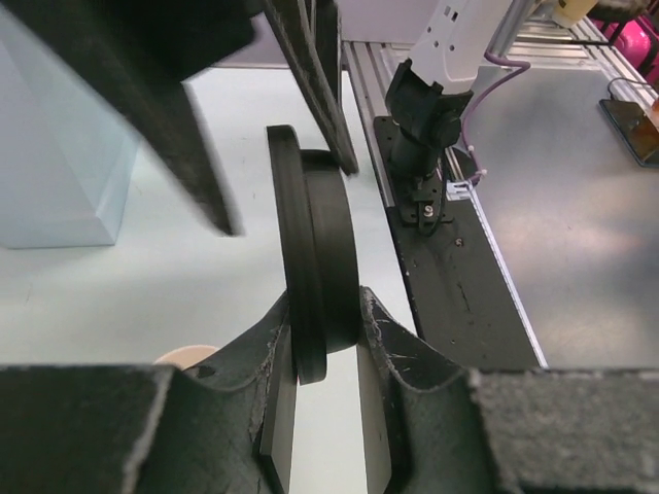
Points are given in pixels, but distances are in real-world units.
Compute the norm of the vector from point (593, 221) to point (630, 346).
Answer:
0.181 metres
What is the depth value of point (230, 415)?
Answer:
0.047 metres
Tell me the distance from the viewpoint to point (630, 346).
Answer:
0.448 metres
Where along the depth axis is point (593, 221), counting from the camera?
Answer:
0.551 metres
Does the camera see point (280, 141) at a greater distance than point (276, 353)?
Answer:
yes
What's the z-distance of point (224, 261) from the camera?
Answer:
0.448 metres
